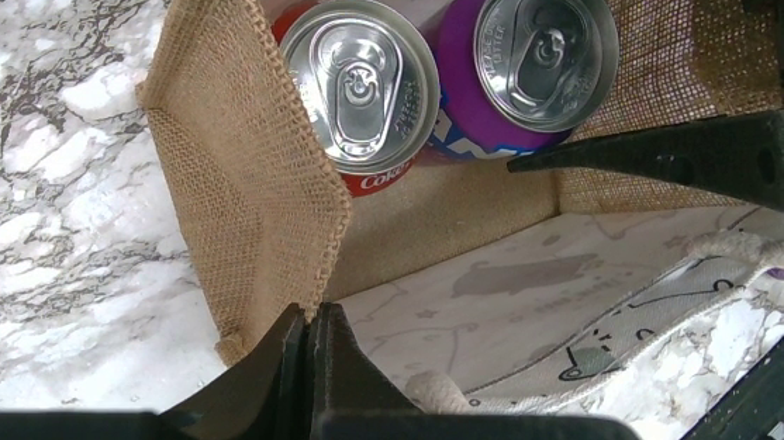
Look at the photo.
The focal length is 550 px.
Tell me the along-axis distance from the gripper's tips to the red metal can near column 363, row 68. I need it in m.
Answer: 0.069 m
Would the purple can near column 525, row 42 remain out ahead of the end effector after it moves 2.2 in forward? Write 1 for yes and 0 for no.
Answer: 1
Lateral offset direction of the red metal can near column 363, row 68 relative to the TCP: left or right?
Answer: right
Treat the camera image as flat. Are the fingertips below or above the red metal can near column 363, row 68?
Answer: below
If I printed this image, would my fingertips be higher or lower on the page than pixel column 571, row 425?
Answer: higher
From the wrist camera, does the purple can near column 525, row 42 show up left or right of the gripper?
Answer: right
